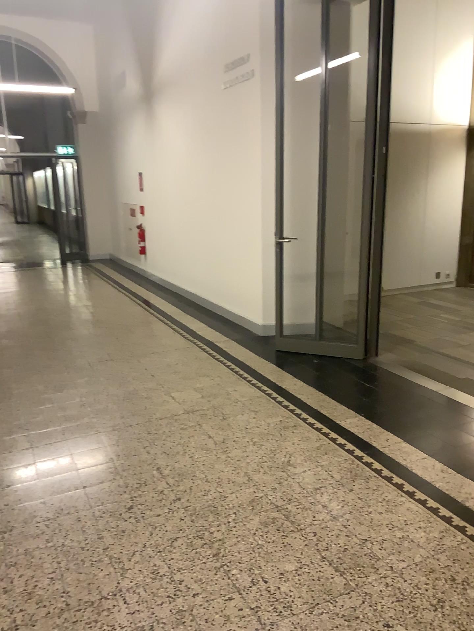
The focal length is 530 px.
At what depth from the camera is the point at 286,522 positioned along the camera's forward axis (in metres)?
2.41

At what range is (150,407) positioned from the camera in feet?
12.1

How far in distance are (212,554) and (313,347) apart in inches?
112

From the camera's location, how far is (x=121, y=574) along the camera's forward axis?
6.92 ft

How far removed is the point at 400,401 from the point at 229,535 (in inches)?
73.0

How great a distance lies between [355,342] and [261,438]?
1.87 metres

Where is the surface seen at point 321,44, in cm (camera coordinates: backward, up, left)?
(-414, 208, -67)

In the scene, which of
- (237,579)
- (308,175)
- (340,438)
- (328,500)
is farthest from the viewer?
(308,175)

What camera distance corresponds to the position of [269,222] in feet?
15.4

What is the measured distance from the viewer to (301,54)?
13.9ft

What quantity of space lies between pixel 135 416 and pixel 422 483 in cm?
185

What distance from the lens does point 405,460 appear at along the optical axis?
2.92m

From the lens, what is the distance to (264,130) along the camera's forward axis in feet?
15.0

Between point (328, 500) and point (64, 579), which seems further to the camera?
point (328, 500)

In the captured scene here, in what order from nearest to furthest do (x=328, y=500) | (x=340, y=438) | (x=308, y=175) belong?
(x=328, y=500) < (x=340, y=438) < (x=308, y=175)

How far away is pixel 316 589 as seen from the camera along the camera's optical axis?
2.02 metres

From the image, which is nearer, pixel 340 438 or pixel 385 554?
pixel 385 554

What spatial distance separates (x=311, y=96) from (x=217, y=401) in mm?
2541

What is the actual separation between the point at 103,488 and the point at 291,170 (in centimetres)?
298

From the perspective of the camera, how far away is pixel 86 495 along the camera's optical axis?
265cm

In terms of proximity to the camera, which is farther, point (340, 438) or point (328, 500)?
point (340, 438)

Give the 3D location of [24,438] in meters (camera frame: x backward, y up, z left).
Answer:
(-3.26, -0.81, 1.31)

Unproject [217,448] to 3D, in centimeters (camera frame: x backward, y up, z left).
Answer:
(-311, -83, 11)
